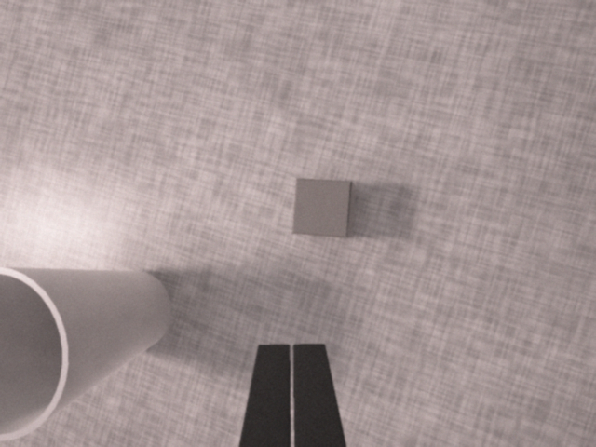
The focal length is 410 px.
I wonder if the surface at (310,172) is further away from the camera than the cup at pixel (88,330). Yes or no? Yes
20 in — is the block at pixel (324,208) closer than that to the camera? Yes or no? Yes
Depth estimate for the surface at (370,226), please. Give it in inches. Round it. Estimated at 10 in.
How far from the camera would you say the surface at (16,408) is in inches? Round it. It's 8 in away.
